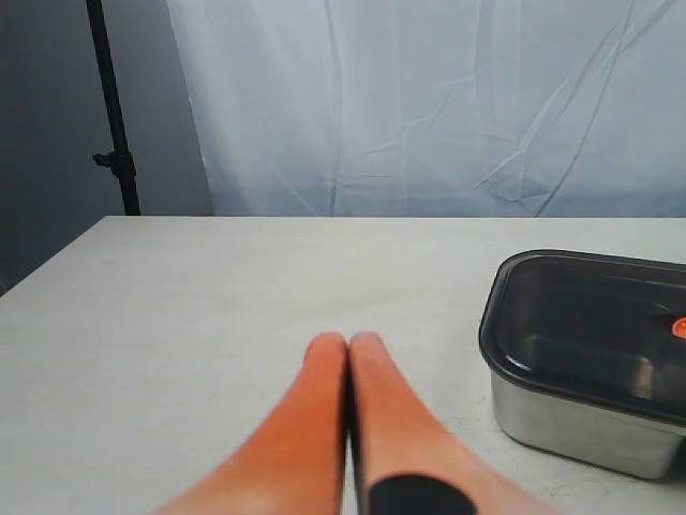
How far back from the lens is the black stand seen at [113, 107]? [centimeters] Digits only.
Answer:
73.0
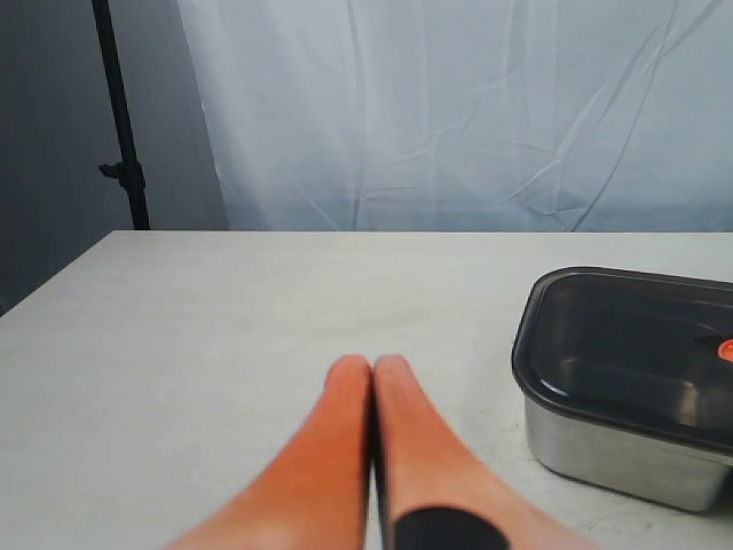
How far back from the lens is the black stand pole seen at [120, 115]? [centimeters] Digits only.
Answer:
73.1
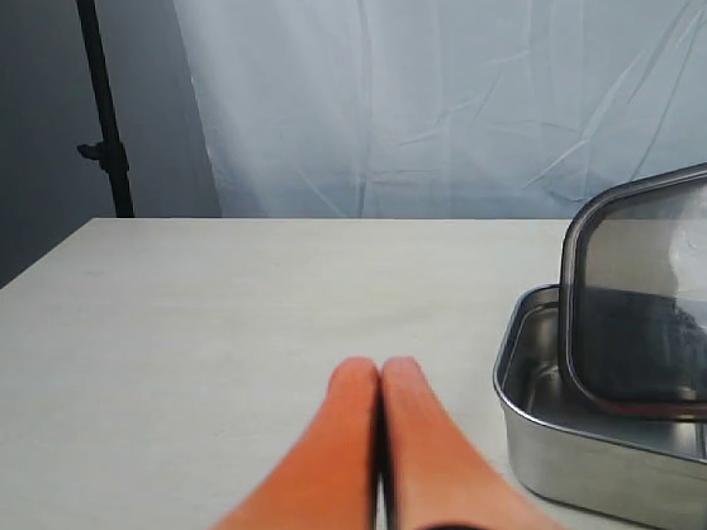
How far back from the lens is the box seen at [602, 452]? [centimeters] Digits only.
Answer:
32.2
